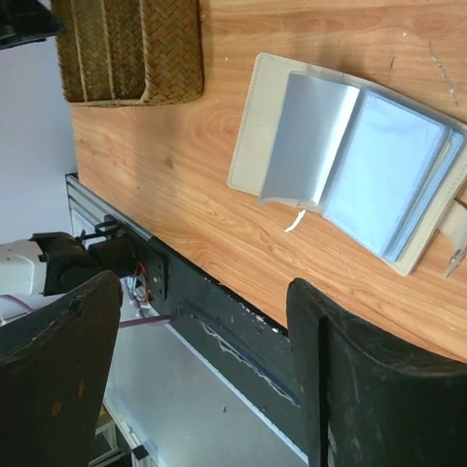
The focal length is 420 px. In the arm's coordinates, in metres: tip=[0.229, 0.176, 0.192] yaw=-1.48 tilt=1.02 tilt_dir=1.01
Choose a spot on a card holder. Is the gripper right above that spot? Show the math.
Card holder: at (448, 218)
Going straight down, the gripper lands at: (437, 202)
Gap right in the picture ≈ 0.005 m
Gap up in the picture ≈ -0.010 m
Picture right, in the arm's axes = (cos(yaw), sin(yaw)) = (cos(-1.48), sin(-1.48)) = (0.091, -0.996)
Picture up, in the arm's axes = (-sin(yaw), cos(yaw)) = (0.996, 0.091)
Move = gap right * picture right + gap up * picture up = 0.005 * (0.091, -0.996) + (-0.010) * (0.996, 0.091) = (-0.010, -0.006) m
Goal = tip + move = (0.229, 0.176) + (-0.010, -0.006) = (0.219, 0.170) m
Length of the move = sqrt((-0.010)^2 + (-0.006)^2) = 0.012 m
Lined up (within 0.02 m)? 0.012 < 0.02, so yes
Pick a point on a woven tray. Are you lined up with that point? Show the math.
Woven tray: at (129, 49)
Going straight down, the gripper lands at: (437, 202)
Gap right in the picture ≈ -0.343 m
Gap up in the picture ≈ 0.107 m
Picture right, in the arm's axes = (cos(yaw), sin(yaw)) = (cos(-1.48), sin(-1.48)) = (0.091, -0.996)
Picture up, in the arm's axes = (-sin(yaw), cos(yaw)) = (0.996, 0.091)
Move = gap right * picture right + gap up * picture up = -0.343 * (0.091, -0.996) + 0.107 * (0.996, 0.091) = (0.075, 0.351) m
Goal = tip + move = (0.229, 0.176) + (0.075, 0.351) = (0.304, 0.527) m
Length of the move = sqrt(0.075^2 + 0.351^2) = 0.359 m
Lined up (within 0.02 m)? 0.359 >= 0.02, so no
